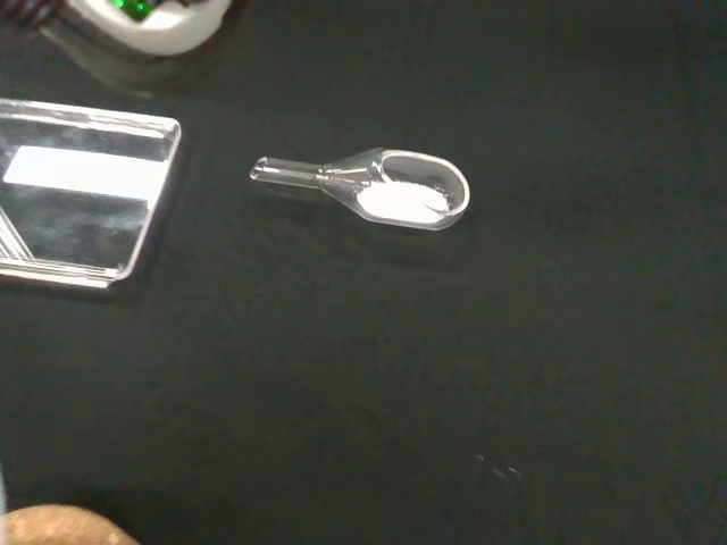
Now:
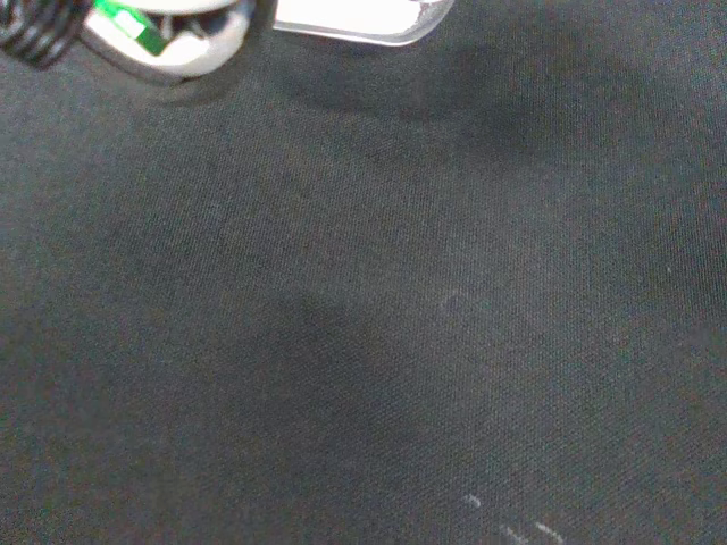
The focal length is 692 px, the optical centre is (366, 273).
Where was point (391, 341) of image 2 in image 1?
[443, 380]
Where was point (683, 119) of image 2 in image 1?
[595, 263]
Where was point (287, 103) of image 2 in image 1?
[384, 255]
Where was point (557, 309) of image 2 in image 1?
[526, 365]
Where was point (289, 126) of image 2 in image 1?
[385, 268]
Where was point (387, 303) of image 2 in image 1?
[440, 362]
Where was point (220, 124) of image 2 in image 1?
[350, 267]
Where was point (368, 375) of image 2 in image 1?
[432, 397]
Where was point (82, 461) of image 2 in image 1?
[299, 436]
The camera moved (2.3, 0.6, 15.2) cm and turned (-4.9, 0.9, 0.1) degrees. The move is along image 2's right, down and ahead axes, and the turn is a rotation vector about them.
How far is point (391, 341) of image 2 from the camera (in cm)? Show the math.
In image 1: (443, 380)
Lens distortion: small
Corrected for the turn = (443, 380) rotated by (4.9, -0.9, -0.1) degrees = (431, 320)
Parallax in x = 431 - 391 = 40 px
Pixels from centre = 431 - 366 = 65 px
Depth = (focal length * move right - pixels from centre * move ahead) / parallax = (692 * 2.3 - 65 * 15.2) / 40 = (1591.6 - 988) / 40 = 603.6 / 40 = 15.1 cm
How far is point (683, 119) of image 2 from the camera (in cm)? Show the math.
In image 1: (595, 263)
Lens distortion: small
Corrected for the turn = (595, 263) rotated by (4.9, -0.9, -0.1) degrees = (584, 203)
Parallax in x = 584 - 683 = -99 px
Pixels from centre = 584 - 366 = 218 px
Depth = (focal length * move right - pixels from centre * move ahead) / parallax = (692 * 2.3 - 218 * 15.2) / (-99) = (1591.6 - 3313.6) / (-99) = -1722 / (-99) = 17.4 cm
